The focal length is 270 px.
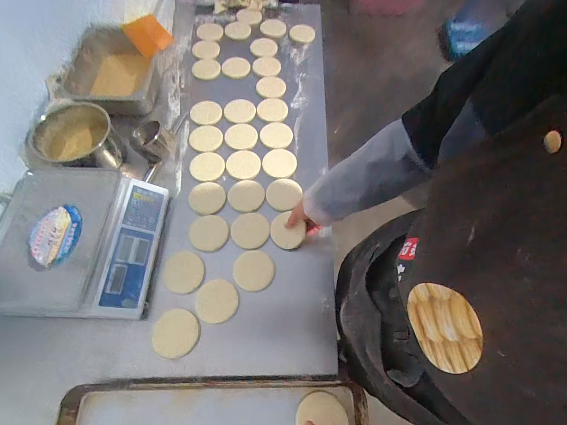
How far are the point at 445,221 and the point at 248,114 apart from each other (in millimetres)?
753

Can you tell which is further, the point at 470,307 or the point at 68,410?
the point at 68,410

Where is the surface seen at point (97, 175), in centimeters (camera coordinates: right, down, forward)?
(-45.6, -9.2, 67.4)

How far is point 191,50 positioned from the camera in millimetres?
1009

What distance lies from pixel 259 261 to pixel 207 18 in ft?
3.398

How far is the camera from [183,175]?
2.628ft

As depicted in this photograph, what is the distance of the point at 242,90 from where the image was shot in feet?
3.422

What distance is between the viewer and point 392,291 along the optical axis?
0.417 meters

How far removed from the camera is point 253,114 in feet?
2.967

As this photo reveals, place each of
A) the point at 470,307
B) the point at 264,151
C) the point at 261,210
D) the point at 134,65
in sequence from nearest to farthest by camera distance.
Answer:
1. the point at 470,307
2. the point at 261,210
3. the point at 264,151
4. the point at 134,65

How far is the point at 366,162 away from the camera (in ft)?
1.671

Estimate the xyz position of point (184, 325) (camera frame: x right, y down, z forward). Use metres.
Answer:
(-0.233, 0.266, 0.645)

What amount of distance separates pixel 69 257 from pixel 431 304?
70.0 centimetres

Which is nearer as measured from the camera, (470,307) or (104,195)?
(470,307)

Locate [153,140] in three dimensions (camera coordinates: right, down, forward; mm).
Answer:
(-361, -202, 764)

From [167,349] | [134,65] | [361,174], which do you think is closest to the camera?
[361,174]

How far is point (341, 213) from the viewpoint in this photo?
0.580 meters

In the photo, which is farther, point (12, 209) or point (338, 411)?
point (12, 209)

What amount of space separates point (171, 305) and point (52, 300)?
0.230 m

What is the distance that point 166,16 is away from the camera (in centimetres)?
113.5

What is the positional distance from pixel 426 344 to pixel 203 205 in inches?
24.91

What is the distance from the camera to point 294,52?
3.475ft

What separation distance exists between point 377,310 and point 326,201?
0.793 ft
